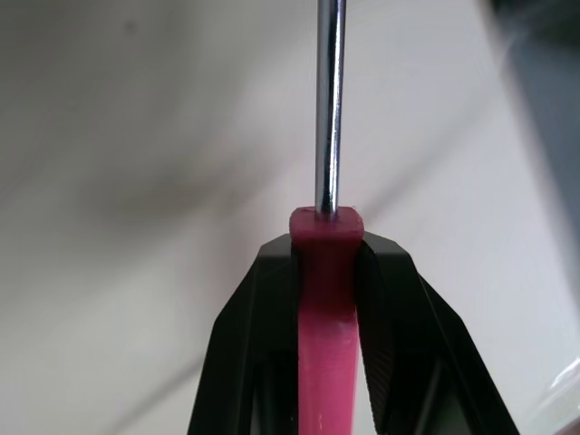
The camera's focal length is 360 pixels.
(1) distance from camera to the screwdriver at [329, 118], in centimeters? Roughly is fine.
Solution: 8 cm
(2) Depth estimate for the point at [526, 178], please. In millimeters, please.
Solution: 164 mm
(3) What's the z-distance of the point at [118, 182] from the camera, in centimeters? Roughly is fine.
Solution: 12 cm
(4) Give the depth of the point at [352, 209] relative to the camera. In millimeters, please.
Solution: 95 mm
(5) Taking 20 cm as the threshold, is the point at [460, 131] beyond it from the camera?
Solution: no
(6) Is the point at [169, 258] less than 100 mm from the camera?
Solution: no
